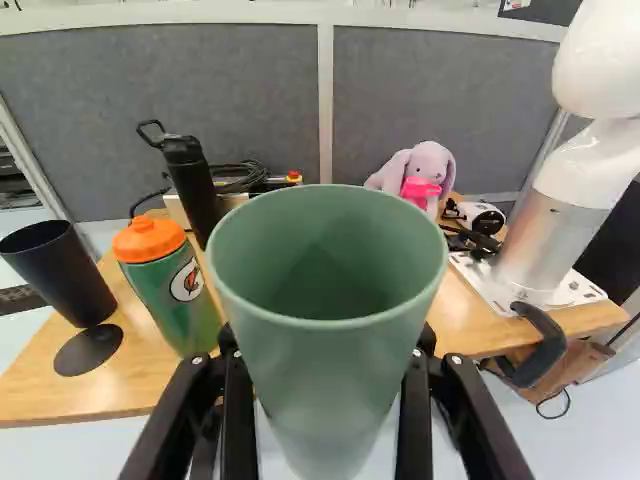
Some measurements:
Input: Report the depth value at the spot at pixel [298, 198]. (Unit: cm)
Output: 10.6 cm.
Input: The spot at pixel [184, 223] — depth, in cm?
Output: I'd estimate 62.8 cm.
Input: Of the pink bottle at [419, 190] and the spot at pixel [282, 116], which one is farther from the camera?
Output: It's the spot at pixel [282, 116].
